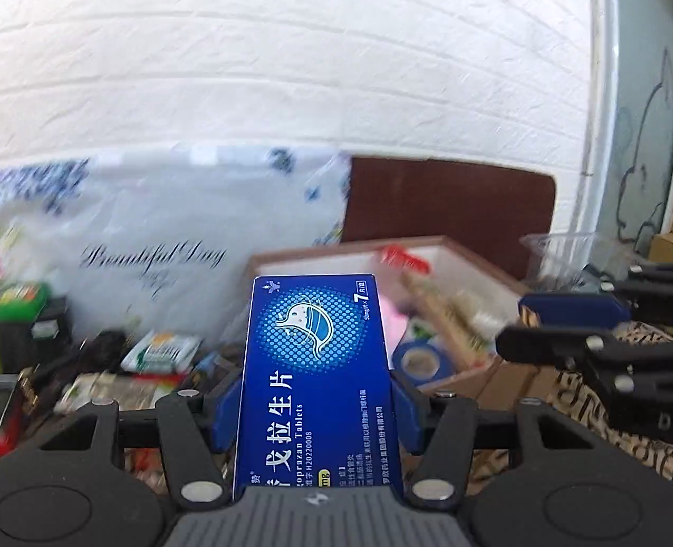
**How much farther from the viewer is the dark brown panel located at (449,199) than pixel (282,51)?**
0.162 meters

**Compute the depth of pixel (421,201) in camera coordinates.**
0.560 meters

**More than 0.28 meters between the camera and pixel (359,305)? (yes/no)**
no

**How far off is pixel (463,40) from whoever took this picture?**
0.530 meters

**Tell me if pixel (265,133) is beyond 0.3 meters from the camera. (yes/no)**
yes

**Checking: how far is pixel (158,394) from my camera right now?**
0.348 meters

